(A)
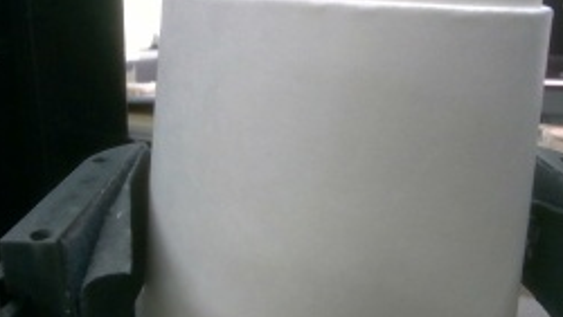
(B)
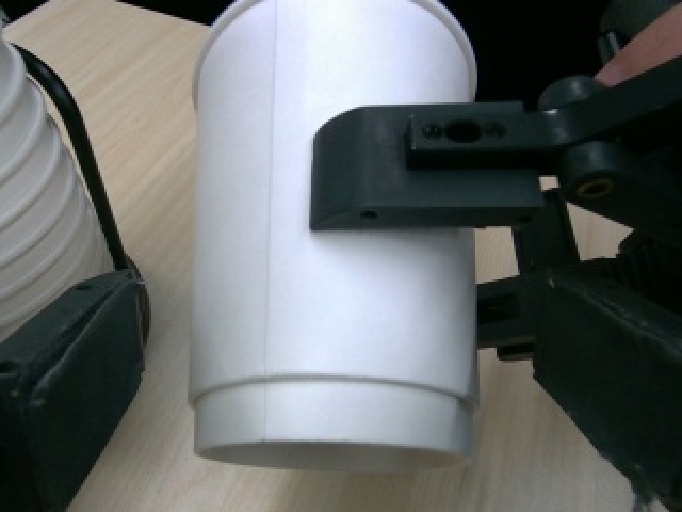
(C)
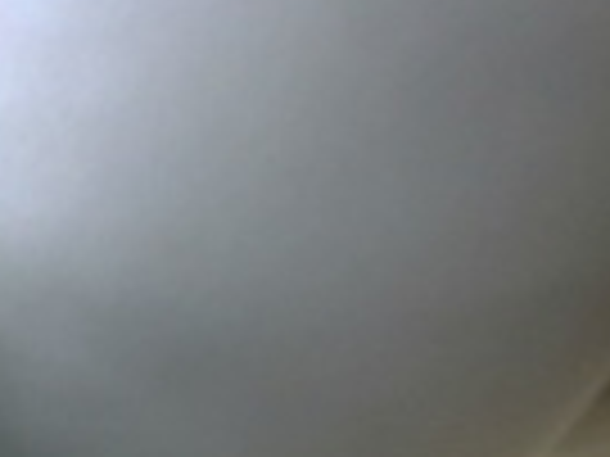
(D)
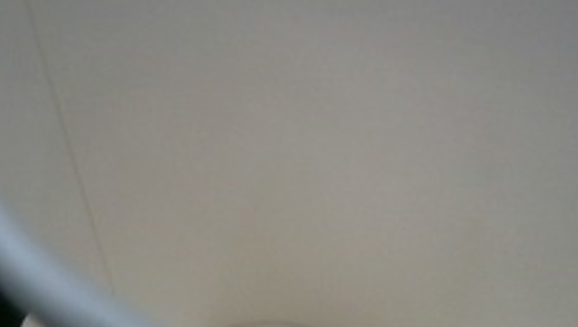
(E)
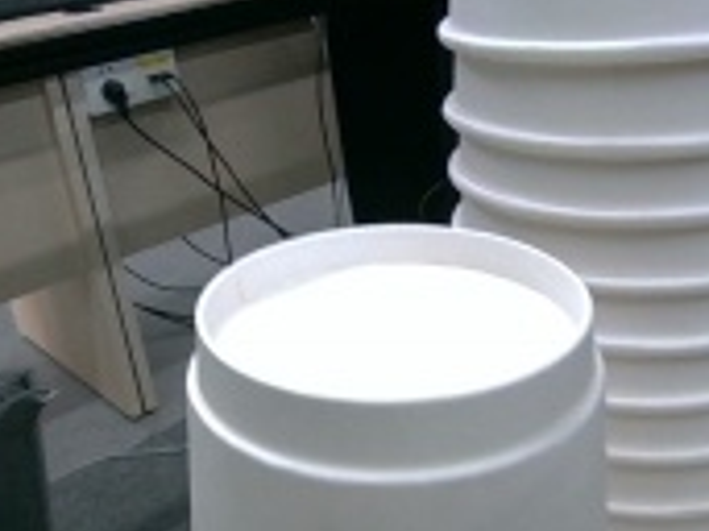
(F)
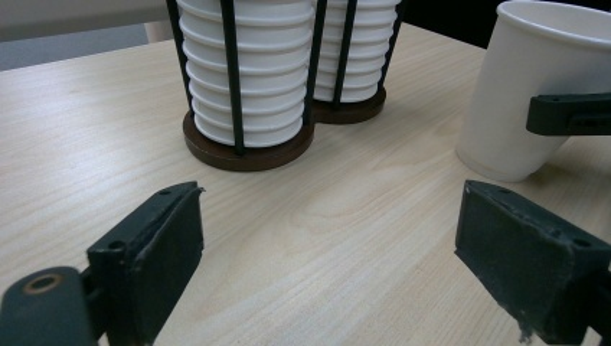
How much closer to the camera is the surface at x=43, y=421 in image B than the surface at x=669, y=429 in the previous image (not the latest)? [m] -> 0.12
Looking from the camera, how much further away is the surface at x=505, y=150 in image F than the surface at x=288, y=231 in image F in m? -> 0.03
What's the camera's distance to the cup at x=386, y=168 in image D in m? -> 0.10
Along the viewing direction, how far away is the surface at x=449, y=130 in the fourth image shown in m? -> 0.09
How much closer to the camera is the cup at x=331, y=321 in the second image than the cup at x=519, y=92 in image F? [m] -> 0.11
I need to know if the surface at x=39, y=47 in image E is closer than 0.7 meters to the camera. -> no
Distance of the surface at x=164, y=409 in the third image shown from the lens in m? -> 0.07
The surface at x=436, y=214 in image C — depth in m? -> 0.06
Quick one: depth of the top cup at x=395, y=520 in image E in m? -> 0.11
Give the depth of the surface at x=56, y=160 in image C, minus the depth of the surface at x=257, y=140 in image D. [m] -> -0.03
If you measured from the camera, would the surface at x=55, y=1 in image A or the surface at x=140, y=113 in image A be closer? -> surface at x=55, y=1 in image A
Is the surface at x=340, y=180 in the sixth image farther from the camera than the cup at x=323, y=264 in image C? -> yes
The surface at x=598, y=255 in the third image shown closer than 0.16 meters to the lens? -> yes
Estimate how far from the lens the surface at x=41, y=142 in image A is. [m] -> 1.31
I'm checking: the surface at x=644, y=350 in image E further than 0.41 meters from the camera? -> no
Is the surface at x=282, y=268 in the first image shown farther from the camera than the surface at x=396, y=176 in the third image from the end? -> no
